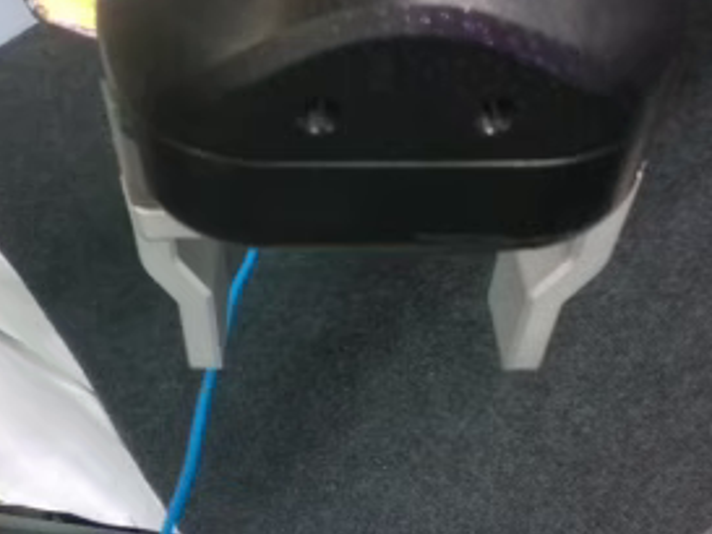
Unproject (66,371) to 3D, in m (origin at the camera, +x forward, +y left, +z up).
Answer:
(0.722, 0.270, -0.097)

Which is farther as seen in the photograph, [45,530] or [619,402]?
[619,402]

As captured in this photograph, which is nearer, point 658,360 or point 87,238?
point 658,360

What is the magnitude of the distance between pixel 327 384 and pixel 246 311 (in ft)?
0.383

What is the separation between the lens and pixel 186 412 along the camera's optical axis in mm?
739

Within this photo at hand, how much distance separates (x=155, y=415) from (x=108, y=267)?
0.627ft

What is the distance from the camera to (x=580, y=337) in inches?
26.96

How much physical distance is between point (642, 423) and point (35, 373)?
1.638 ft

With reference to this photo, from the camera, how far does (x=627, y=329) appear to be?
26.77 inches

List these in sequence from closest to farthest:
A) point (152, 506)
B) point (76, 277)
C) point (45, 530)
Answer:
point (45, 530) → point (152, 506) → point (76, 277)

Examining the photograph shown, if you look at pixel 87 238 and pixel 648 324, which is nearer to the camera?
pixel 648 324

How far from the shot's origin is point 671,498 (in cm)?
64.3

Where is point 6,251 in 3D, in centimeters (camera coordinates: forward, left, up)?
(86.8, 39.1, 1.8)

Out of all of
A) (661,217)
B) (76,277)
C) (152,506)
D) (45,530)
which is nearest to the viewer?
(45,530)

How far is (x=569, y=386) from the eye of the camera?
0.676m

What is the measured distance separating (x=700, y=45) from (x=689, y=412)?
0.331 meters

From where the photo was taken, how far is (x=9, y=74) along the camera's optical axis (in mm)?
914

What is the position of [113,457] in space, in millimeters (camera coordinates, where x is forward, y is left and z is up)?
(657, 206, -162)

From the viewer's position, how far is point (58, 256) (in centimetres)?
85.8

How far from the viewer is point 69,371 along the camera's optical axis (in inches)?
28.64

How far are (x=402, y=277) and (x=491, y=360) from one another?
0.112m

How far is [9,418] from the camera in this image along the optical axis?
521mm

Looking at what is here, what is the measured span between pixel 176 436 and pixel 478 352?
289mm
